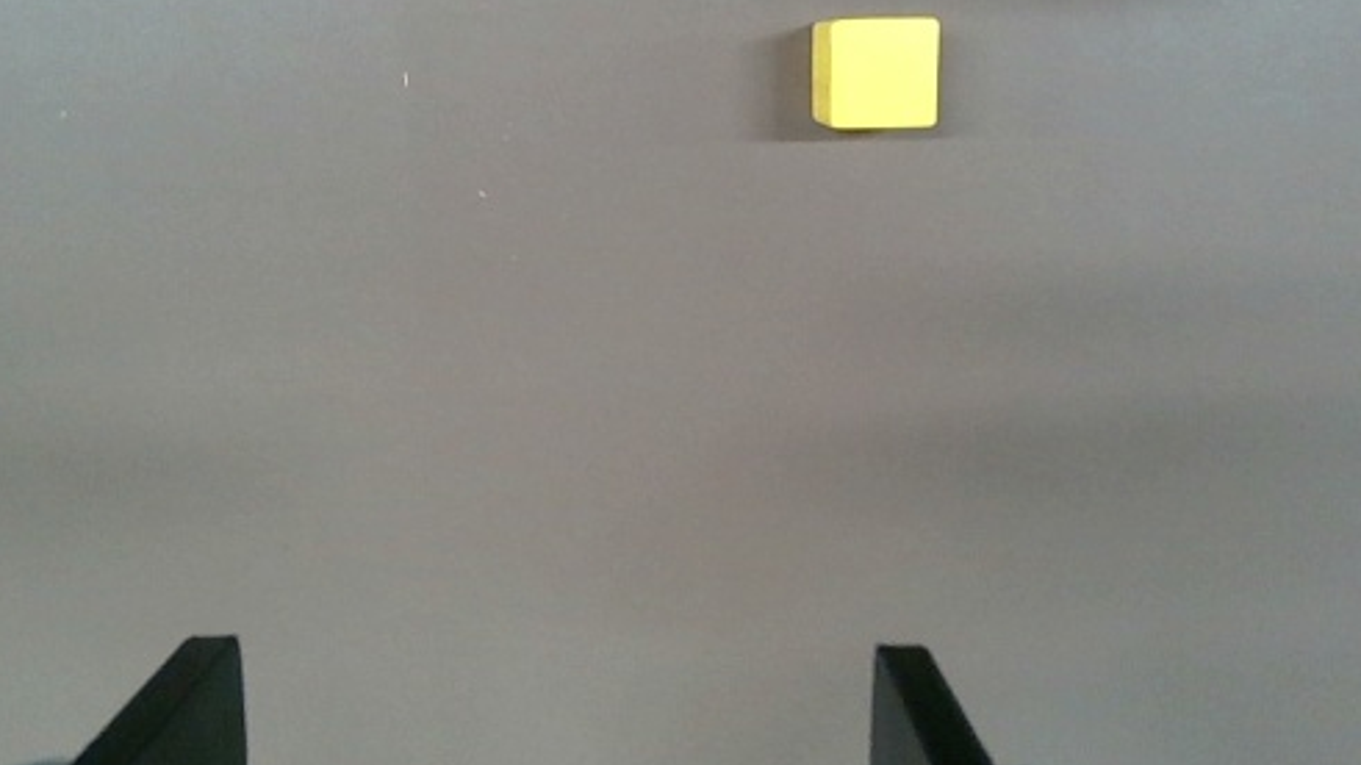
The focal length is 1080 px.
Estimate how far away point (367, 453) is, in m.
0.577
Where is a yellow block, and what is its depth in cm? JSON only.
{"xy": [874, 67], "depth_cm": 48.7}
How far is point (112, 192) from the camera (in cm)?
54.5
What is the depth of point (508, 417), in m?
0.573
